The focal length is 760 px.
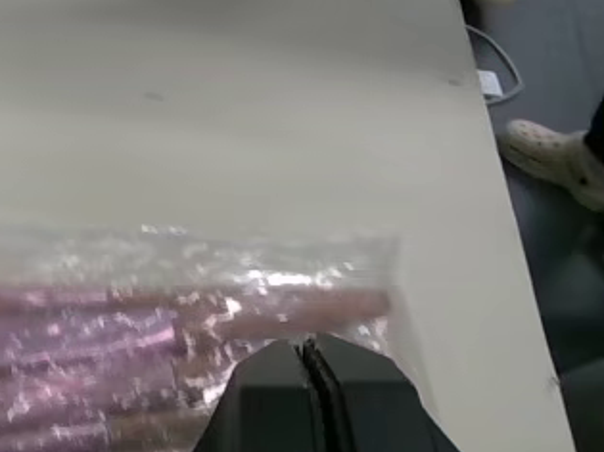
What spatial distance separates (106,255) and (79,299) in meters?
0.014

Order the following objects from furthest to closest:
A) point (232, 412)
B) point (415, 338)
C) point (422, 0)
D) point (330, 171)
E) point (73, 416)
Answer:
point (422, 0), point (330, 171), point (415, 338), point (73, 416), point (232, 412)

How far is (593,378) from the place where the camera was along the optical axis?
1.147 ft

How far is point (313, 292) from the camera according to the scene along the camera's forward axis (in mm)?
173

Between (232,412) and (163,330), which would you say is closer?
(232,412)

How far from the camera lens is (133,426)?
14.0 centimetres

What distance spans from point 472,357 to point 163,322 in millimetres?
69

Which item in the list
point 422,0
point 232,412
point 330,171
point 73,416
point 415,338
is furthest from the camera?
point 422,0

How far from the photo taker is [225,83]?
0.725 ft

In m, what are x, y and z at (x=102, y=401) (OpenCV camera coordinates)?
(-0.039, 0.034, 0.142)

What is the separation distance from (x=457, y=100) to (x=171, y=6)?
0.094m

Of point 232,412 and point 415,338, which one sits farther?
point 415,338

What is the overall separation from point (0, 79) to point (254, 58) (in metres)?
0.074

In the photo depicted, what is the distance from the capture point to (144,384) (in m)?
0.147

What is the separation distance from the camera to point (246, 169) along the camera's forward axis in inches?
7.77

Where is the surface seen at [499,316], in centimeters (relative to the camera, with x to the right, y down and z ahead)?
(4.5, 2.1, 17.9)

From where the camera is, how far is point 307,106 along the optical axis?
221mm

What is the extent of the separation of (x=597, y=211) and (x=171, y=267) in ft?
4.246

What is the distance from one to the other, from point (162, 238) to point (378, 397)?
0.356ft

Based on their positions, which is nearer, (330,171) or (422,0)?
(330,171)

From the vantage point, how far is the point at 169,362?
0.152m

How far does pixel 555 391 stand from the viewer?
16.6 centimetres

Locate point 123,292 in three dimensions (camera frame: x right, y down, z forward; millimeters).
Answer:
(-39, 14, 162)
